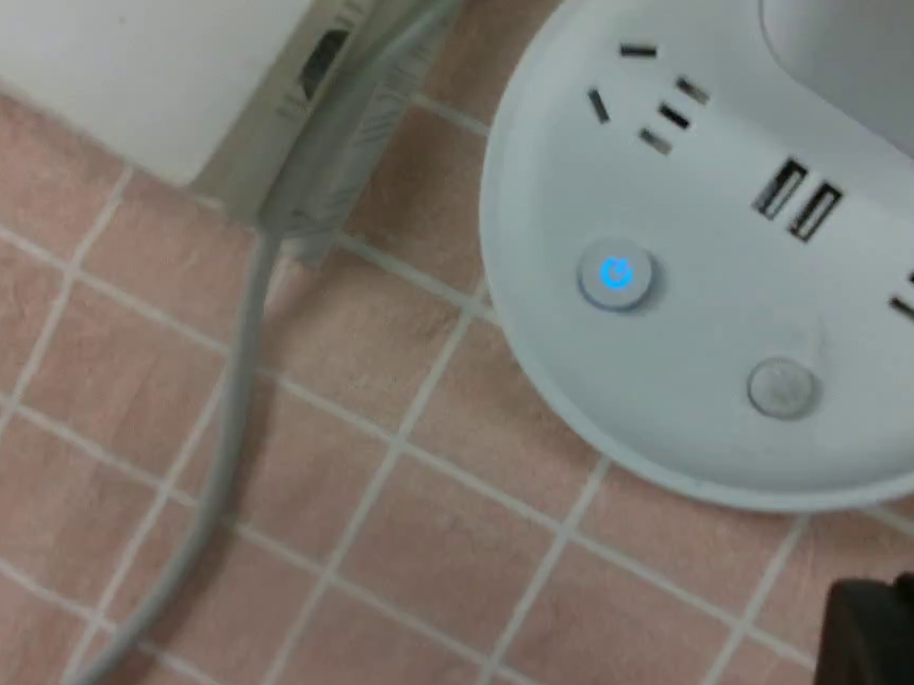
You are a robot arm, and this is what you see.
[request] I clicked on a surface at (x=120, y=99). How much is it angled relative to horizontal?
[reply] approx. 5 deg
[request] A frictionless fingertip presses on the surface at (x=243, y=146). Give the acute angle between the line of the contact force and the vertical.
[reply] approx. 74 deg
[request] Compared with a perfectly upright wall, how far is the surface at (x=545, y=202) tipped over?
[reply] approx. 83 deg
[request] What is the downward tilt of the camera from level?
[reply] approx. 81 deg
